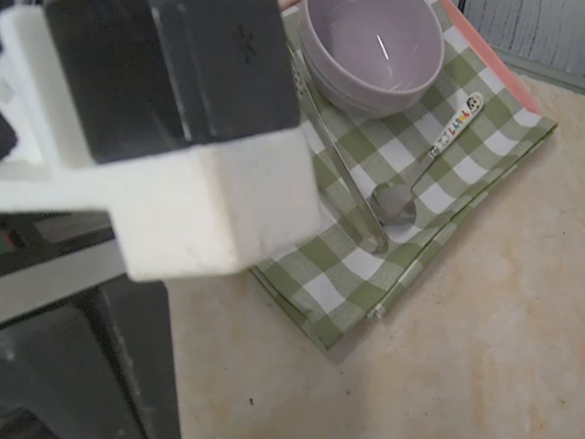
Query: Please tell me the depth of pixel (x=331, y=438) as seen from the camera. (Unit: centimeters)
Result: The camera is 37.0 cm from pixel (x=331, y=438).
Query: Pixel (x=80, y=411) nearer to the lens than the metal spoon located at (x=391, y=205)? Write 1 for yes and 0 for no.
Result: 1
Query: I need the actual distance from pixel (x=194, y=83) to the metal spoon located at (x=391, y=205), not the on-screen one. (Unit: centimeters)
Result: About 34.8 cm.
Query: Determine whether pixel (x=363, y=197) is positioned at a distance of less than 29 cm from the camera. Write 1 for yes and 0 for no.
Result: 0
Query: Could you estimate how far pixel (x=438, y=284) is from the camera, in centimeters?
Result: Roughly 43.7 cm.
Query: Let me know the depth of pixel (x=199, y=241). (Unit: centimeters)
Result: It's roughly 10.5 cm from the lens.
